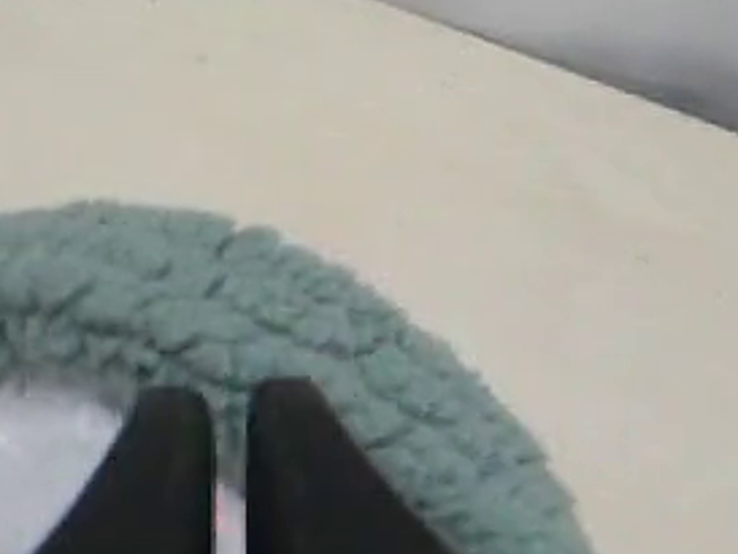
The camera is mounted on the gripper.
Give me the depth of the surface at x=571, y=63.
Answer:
431mm
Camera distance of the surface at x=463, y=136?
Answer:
407mm
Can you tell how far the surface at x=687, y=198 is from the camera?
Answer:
404mm
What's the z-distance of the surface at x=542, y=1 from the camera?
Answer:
415mm
